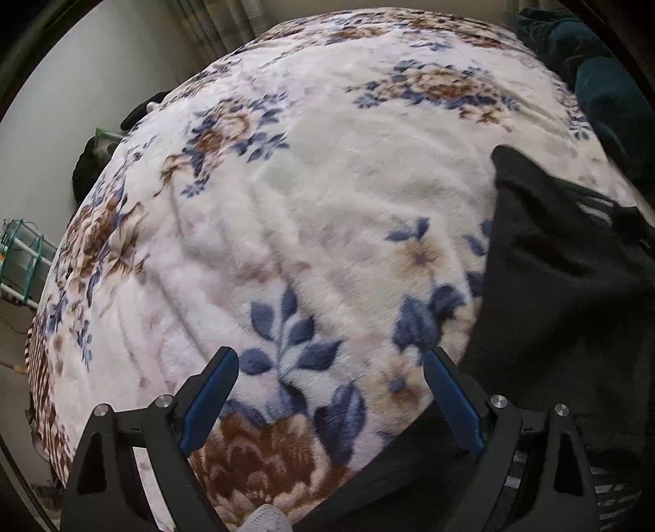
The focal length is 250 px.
Query: Find the blanket and give the pixel. Write 'n/a' for anything that's not in the picture.
Result: column 327, row 184
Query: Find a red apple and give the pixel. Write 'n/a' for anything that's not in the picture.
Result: n/a
Query: Range to pixel column 521, row 393?
Result: 10.3 cm
